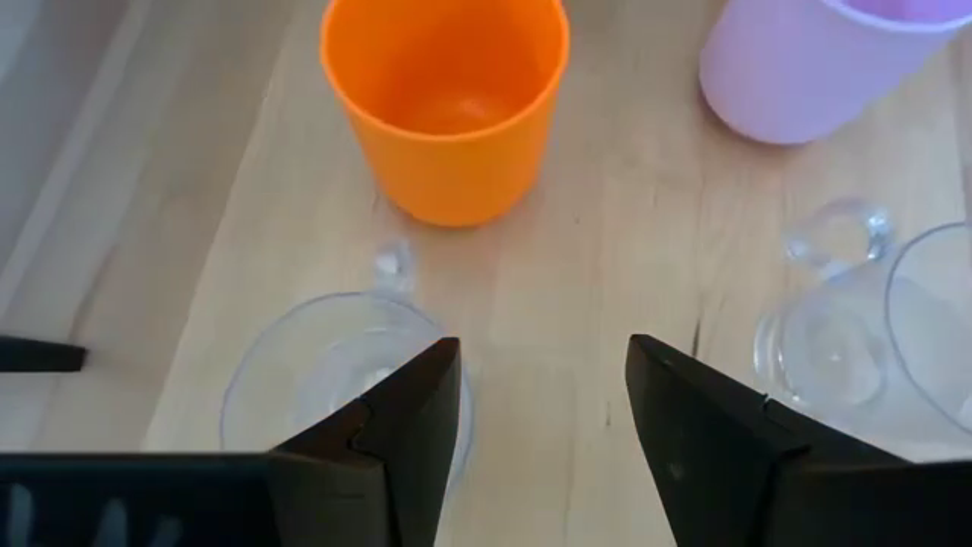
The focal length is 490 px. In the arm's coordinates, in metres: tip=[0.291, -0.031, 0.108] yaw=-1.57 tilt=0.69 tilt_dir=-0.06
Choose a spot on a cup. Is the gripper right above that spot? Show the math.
Cup: pixel (805, 58)
Going straight down, the gripper lands at: (501, 409)
Gap right in the picture ≈ 0.123 m
Gap up in the picture ≈ 0.135 m
Picture right, in the arm's axes = (cos(yaw), sin(yaw)) = (cos(-1.57), sin(-1.57)) = (0.001, -1.000)
Picture up, in the arm's axes = (-sin(yaw), cos(yaw)) = (1.000, 0.001)
Move = gap right × picture right + gap up × picture up = 0.123 × (0.001, -1.000) + 0.135 × (1.000, 0.001) = (0.135, -0.123) m
Goal = tip + move = (0.291, -0.031) + (0.135, -0.123) = (0.426, -0.154) m
Distance to move = √(0.135² + (-0.123)²) = 0.183 m
Lined up (within 0.02 m)? 0.183 ≥ 0.02, so no
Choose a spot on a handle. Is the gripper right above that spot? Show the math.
Handle: pixel (848, 207)
Going straight down, the gripper lands at: (501, 409)
Gap right in the picture ≈ 0.184 m
Gap up in the picture ≈ 0.103 m
Picture right, in the arm's axes = (cos(yaw), sin(yaw)) = (cos(-1.57), sin(-1.57)) = (0.001, -1.000)
Picture up, in the arm's axes = (-sin(yaw), cos(yaw)) = (1.000, 0.001)
Move = gap right × picture right + gap up × picture up = 0.184 × (0.001, -1.000) + 0.103 × (1.000, 0.001) = (0.103, -0.184) m
Goal = tip + move = (0.291, -0.031) + (0.103, -0.184) = (0.394, -0.215) m
Distance to move = √(0.103² + (-0.184)²) = 0.211 m
Lined up (within 0.02 m)? 0.211 ≥ 0.02, so no
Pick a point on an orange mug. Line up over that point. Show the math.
Orange mug: pixel (444, 67)
Going straight down, the gripper lands at: (501, 409)
Gap right in the picture ≈ -0.028 m
Gap up in the picture ≈ 0.155 m
Picture right, in the arm's axes = (cos(yaw), sin(yaw)) = (cos(-1.57), sin(-1.57)) = (0.001, -1.000)
Picture up, in the arm's axes = (-sin(yaw), cos(yaw)) = (1.000, 0.001)
Move = gap right × picture right + gap up × picture up = -0.028 × (0.001, -1.000) + 0.155 × (1.000, 0.001) = (0.155, 0.028) m
Goal = tip + move = (0.291, -0.031) + (0.155, 0.028) = (0.446, -0.003) m
Distance to move = √(0.155² + 0.028²) = 0.158 m
Lined up already (within 0.02 m)? 0.158 ≥ 0.02, so no
